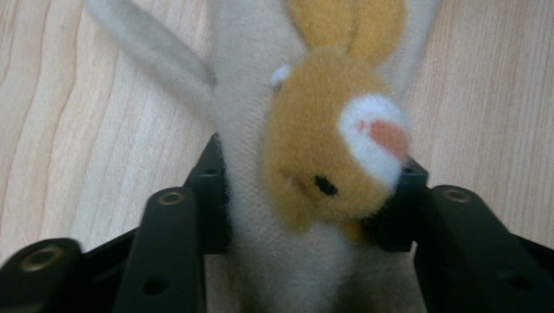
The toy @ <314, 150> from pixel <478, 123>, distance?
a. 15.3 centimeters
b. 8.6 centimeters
b.

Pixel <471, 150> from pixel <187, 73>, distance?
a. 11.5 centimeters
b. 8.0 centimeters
a.

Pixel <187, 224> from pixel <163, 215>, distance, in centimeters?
0.7 centimeters

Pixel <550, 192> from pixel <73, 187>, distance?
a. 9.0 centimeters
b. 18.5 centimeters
b.

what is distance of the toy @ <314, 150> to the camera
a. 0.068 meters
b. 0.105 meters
a.

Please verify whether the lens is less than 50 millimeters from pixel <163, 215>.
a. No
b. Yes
a.

